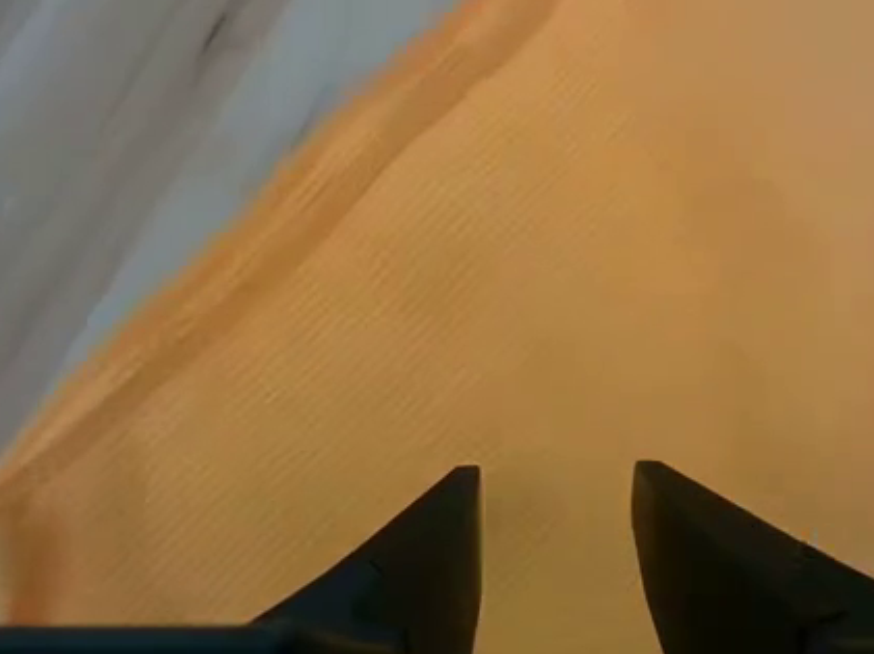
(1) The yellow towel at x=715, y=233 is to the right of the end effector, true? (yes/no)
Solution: Yes
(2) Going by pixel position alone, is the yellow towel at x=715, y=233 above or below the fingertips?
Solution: Above
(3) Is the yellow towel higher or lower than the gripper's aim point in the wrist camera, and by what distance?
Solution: Up by 3.6 cm
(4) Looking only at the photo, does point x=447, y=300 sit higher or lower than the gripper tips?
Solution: Higher
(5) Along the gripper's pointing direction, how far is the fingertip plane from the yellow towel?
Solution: Approx. 4.5 cm
